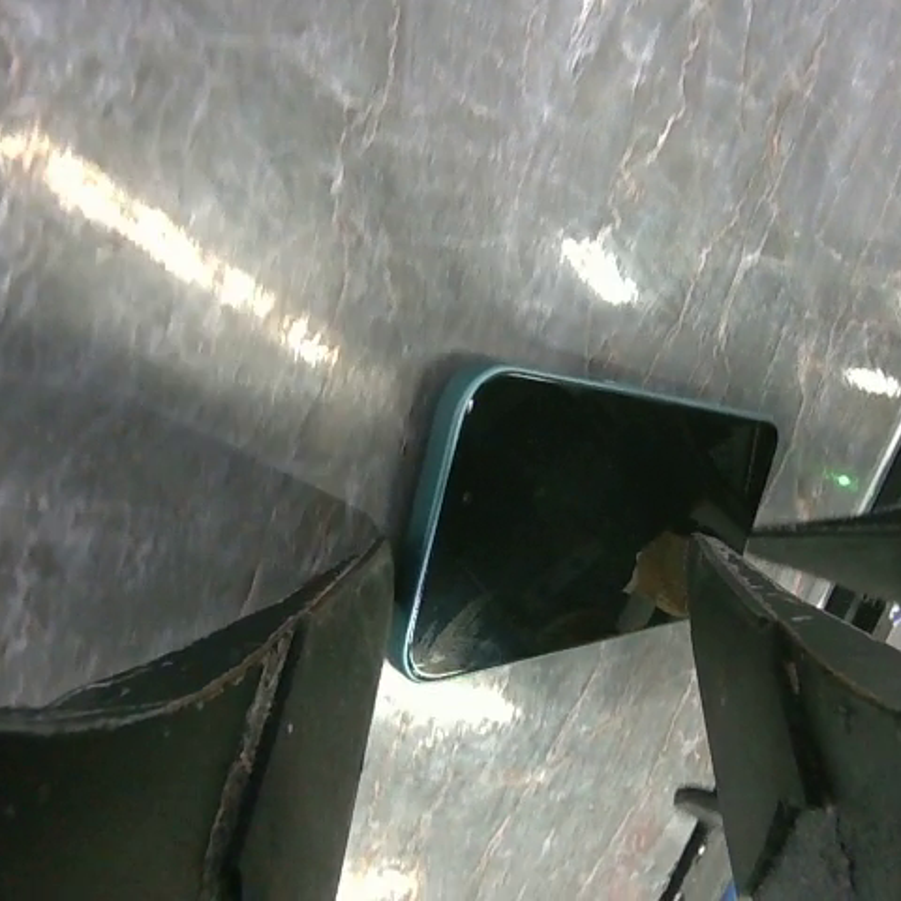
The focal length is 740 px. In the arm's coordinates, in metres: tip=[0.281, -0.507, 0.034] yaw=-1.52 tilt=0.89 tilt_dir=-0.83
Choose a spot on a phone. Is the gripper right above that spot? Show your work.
Phone: pixel (556, 479)
Going straight down, the gripper lands at: (489, 523)
Gap right in the picture ≈ 0.020 m
Gap up in the picture ≈ 0.005 m
Picture right, in the arm's axes = (cos(yaw), sin(yaw)) = (cos(-1.52), sin(-1.52)) = (0.051, -0.999)
Picture up, in the arm's axes = (-sin(yaw), cos(yaw)) = (0.999, 0.051)
Move = gap right × picture right + gap up × picture up = 0.020 × (0.051, -0.999) + 0.005 × (0.999, 0.051) = (0.006, -0.020) m
Target = tip + move = (0.281, -0.507) + (0.006, -0.020) = (0.287, -0.527) m
Length of the move = √(0.006² + (-0.020)²) = 0.021 m
Lined up (within 0.02 m)? 0.021 ≥ 0.02, so no
